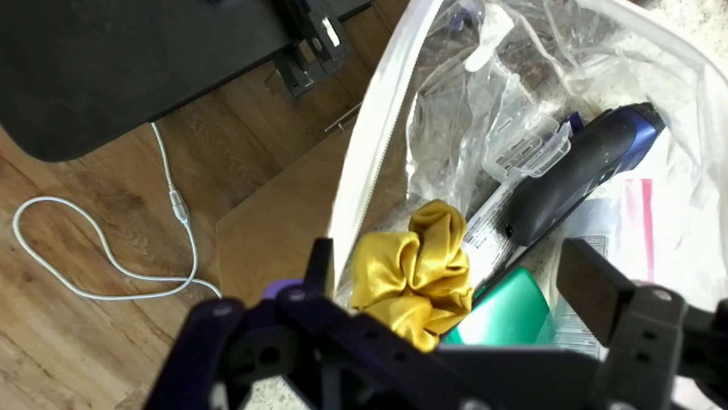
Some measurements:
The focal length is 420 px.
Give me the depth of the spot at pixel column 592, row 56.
28.7 cm from the camera.
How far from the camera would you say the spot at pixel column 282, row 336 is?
Roughly 11.2 cm.
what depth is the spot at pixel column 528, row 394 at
About 8.3 cm.
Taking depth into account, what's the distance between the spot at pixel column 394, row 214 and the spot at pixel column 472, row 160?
6.8 cm
